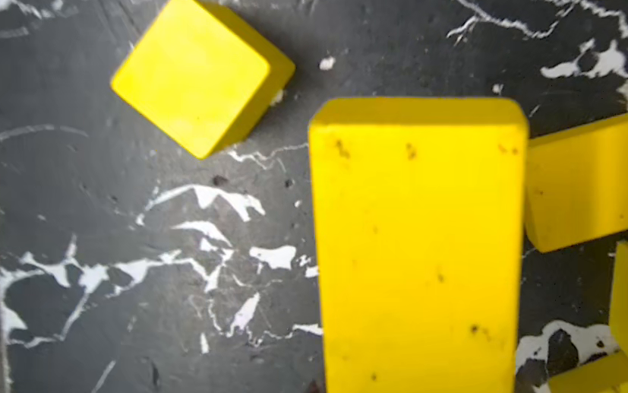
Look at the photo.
The estimated depth of the surface at [55, 32] from the camera is 0.172 m.
The camera is separated from the surface at [349, 124] by 0.071 m.
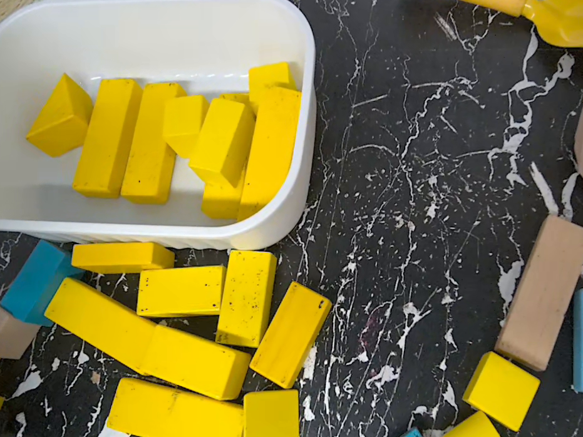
The estimated depth of the surface at [67, 309] from the camera is 0.321 m.
The camera is separated from the surface at [74, 48] by 0.371 m.
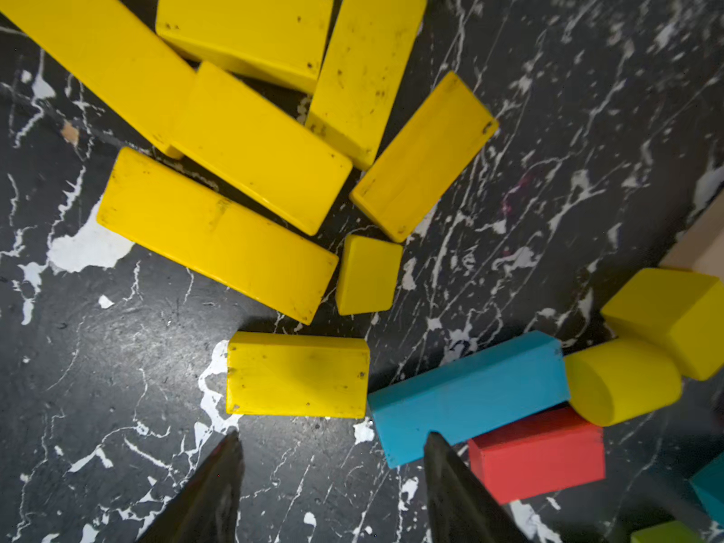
The estimated depth of the surface at [202, 203] from the camera is 0.111 m.
The camera is separated from the surface at [3, 410] by 0.121 m.
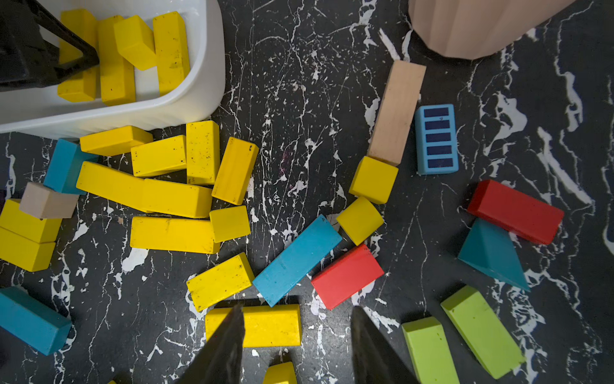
The estimated depth of the surface at [529, 351] from the camera is 0.186 m.
The camera is separated from the surface at [89, 238] by 0.243 m.
